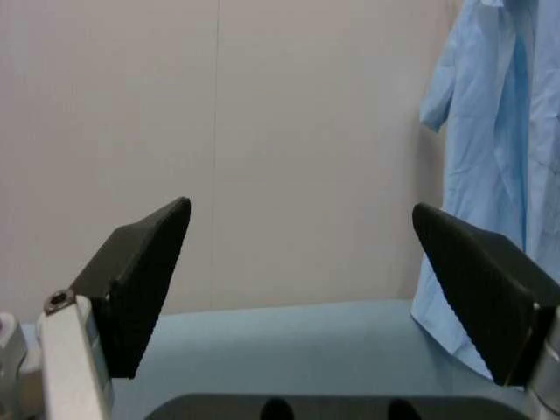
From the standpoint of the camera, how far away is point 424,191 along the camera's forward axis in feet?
2.85

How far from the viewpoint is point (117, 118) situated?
61.2 cm

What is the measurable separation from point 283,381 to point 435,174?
0.66m

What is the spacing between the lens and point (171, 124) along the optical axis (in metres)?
0.65

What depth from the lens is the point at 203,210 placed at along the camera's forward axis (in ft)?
2.22

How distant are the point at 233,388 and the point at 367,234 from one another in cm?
47.4

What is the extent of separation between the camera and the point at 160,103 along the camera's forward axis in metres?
0.64

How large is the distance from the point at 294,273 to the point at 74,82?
0.59 metres

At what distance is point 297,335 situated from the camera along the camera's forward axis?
0.61 meters

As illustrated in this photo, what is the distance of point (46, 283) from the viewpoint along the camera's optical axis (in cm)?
58.4

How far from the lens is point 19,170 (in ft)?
1.82

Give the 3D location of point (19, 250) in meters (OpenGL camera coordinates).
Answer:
(-0.517, -0.061, -0.567)

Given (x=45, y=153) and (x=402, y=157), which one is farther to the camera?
(x=402, y=157)

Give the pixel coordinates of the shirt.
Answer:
(499,132)

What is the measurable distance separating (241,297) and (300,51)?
1.634 ft

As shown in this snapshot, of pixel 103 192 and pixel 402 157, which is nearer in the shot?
pixel 103 192

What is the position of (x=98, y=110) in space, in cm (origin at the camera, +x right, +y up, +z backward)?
(-37.9, 15.9, -59.9)
